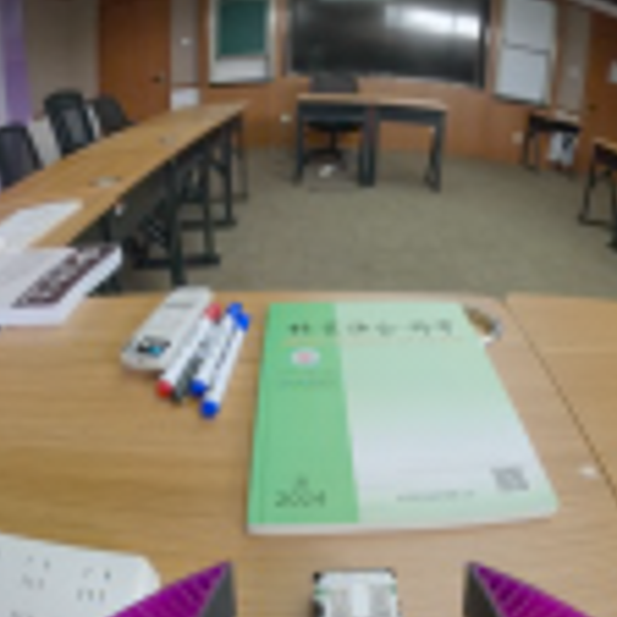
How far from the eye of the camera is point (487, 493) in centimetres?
29.2

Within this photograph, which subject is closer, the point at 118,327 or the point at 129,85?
the point at 118,327

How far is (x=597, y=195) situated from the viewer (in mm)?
4449

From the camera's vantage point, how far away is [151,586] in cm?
22.4

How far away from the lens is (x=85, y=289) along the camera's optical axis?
0.582 metres

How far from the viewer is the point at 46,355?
18.09 inches

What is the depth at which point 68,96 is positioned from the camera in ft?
7.809

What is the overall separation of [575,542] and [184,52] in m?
5.929

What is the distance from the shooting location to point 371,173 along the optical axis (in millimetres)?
3777

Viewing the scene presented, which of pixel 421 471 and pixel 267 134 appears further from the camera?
pixel 267 134

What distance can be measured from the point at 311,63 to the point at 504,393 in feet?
17.667

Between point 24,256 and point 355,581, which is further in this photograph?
point 24,256

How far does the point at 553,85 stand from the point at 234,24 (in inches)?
150.77

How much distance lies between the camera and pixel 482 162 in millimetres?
5231

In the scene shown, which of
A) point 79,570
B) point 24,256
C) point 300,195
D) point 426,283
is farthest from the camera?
point 300,195

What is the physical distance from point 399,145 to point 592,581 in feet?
18.118

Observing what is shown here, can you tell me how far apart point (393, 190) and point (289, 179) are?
902mm

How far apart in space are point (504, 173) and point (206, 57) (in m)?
3.566

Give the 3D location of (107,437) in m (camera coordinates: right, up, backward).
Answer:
(-0.163, -0.097, -0.353)

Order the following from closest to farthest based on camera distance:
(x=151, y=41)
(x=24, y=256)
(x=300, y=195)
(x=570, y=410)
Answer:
(x=570, y=410)
(x=24, y=256)
(x=300, y=195)
(x=151, y=41)

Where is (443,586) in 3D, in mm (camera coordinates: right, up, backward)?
(77, -159, -238)

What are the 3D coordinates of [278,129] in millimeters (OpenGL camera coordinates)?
(-379, 2090, -5327)

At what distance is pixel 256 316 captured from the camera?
51.2 centimetres
